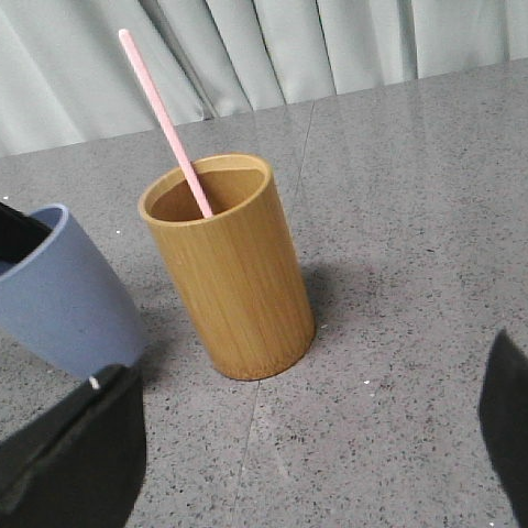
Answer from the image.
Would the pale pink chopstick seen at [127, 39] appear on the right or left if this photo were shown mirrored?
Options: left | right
right

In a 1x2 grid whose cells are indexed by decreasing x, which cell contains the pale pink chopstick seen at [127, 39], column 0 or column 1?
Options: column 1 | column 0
column 1

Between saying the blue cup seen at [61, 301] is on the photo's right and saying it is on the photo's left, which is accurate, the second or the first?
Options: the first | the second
the second

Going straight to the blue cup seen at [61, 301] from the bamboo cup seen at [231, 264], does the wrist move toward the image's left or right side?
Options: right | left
left

